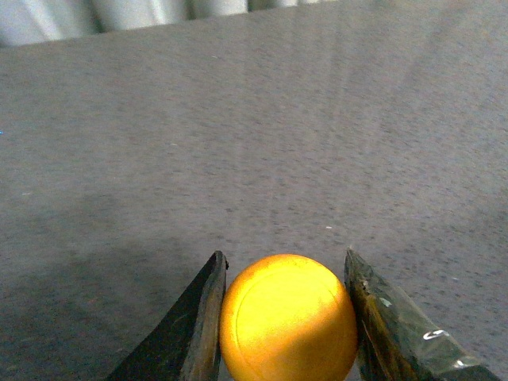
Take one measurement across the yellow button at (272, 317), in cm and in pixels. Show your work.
Physical span: about 3.4 cm
Endpoints: (221, 317), (354, 317)
Apparent span = 354 - 221 = 133 px
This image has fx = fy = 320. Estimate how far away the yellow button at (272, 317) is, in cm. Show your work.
Distance from the camera = focal length * physical span / apparent span = 320 * 3.4 / 133 = 8.2 cm
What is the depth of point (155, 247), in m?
0.241
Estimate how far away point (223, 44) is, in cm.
42.6
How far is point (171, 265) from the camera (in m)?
0.232
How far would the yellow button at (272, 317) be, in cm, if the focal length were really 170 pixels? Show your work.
Distance from the camera = focal length * physical span / apparent span = 170 * 3.4 / 133 = 4.3 cm
